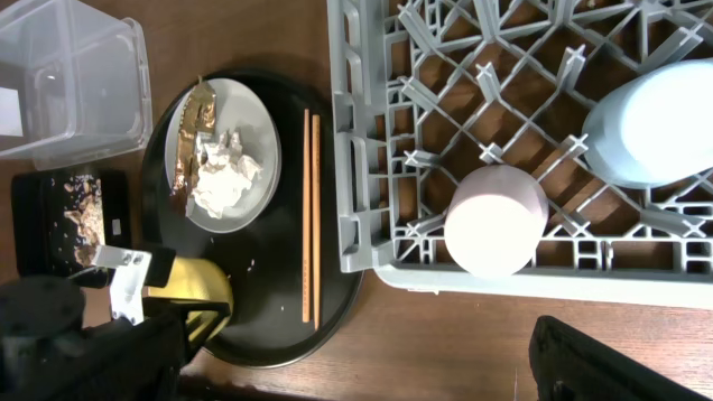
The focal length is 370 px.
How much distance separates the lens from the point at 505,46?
1.009ft

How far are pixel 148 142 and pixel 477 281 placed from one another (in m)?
0.467

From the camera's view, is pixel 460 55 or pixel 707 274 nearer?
pixel 707 274

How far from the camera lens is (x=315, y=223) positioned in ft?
1.337

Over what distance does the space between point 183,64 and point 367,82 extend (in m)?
0.321

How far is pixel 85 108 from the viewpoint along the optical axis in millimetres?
452

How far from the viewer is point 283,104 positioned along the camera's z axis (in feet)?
1.392

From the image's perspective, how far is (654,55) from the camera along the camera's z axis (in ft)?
0.787

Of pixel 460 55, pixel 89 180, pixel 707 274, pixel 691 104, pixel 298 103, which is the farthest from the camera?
pixel 89 180

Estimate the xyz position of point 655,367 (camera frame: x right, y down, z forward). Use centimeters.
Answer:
(23.8, 13.3, 28.9)

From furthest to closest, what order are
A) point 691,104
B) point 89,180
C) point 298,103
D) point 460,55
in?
point 89,180, point 298,103, point 460,55, point 691,104

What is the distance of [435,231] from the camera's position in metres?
0.343

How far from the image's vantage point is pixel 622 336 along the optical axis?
297 mm

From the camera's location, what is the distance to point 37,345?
0.242 m

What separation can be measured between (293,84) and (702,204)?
0.372 m

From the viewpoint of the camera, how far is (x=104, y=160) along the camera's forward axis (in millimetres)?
580

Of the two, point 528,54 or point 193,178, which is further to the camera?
point 193,178

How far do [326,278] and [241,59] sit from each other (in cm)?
29.1

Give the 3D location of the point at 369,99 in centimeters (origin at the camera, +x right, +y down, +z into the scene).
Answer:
(1.2, -9.0, 32.3)

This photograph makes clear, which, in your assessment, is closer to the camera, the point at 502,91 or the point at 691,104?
the point at 691,104

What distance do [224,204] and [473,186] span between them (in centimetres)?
31.1

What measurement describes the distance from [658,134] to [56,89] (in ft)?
2.712

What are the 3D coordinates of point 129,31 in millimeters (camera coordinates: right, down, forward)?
(-330, -246, 522)
